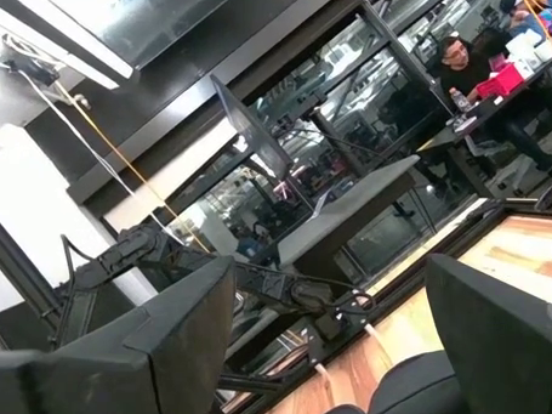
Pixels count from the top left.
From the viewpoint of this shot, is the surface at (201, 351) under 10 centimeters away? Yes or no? yes
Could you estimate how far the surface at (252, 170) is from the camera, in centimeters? 356.3 centimeters
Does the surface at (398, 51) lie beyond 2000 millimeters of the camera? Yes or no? yes
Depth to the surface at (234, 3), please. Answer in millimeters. 3483 millimeters
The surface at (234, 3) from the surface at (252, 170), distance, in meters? 1.490 meters
